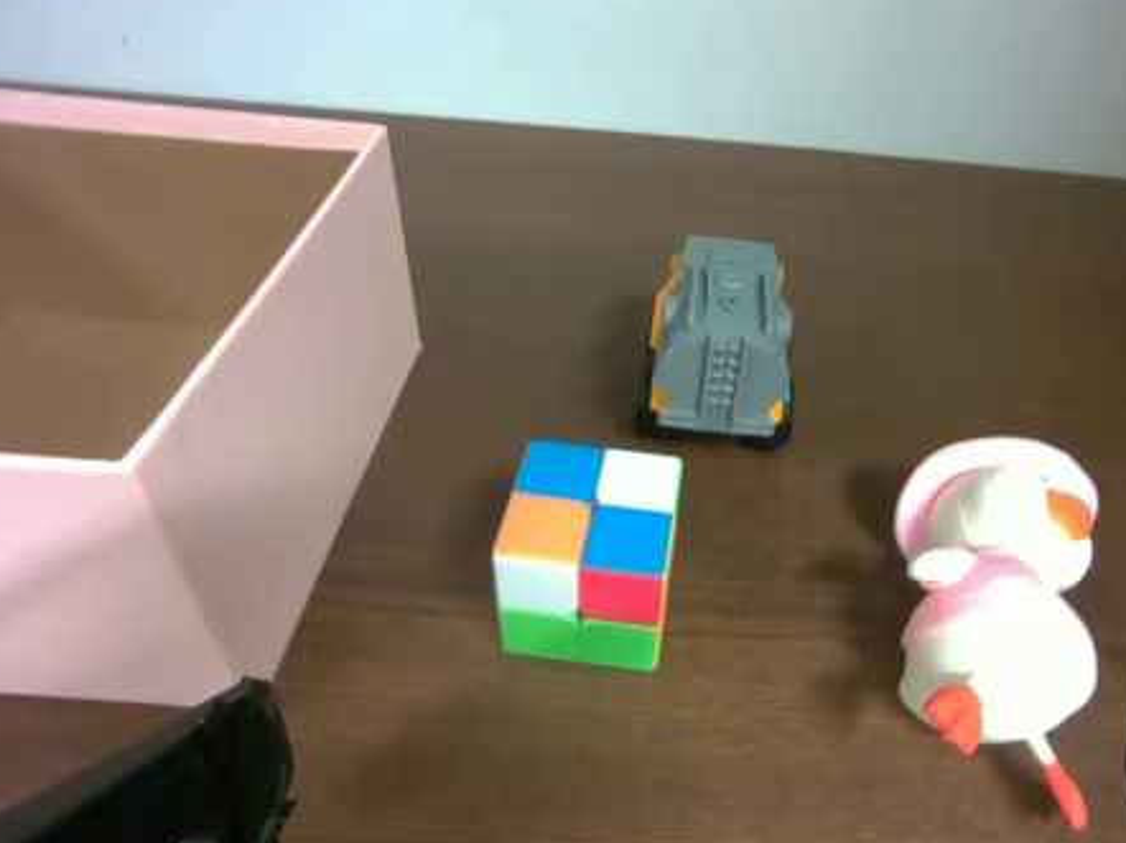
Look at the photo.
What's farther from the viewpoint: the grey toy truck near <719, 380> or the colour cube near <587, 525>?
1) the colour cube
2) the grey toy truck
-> 2) the grey toy truck
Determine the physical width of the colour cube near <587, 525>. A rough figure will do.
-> 5 centimetres
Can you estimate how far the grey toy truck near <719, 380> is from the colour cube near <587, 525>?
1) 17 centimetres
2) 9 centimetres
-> 2) 9 centimetres
